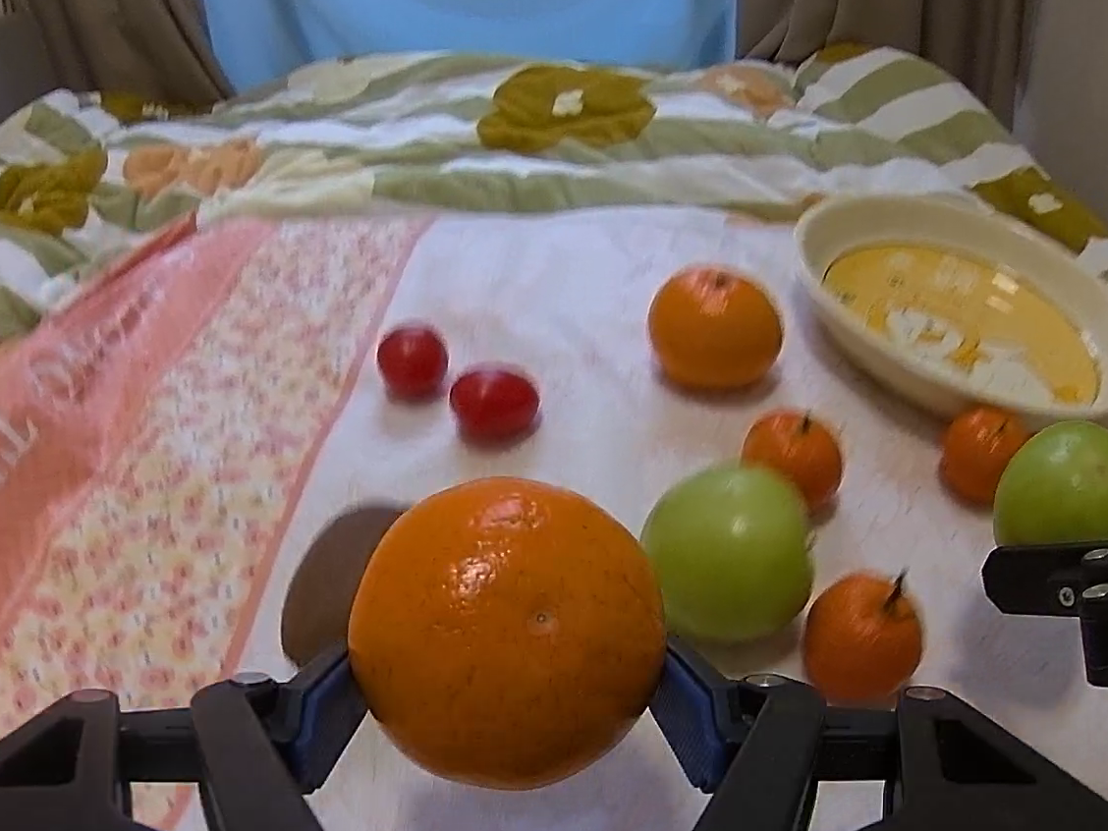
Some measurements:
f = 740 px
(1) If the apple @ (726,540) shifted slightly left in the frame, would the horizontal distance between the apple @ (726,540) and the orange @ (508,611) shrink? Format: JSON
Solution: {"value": "yes"}
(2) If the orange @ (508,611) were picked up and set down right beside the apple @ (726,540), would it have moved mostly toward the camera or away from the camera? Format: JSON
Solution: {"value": "away from the camera"}
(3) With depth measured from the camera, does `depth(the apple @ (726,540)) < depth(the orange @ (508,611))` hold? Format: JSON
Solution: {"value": "no"}
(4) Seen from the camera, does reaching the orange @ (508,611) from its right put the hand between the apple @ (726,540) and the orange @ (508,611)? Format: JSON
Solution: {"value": "yes"}
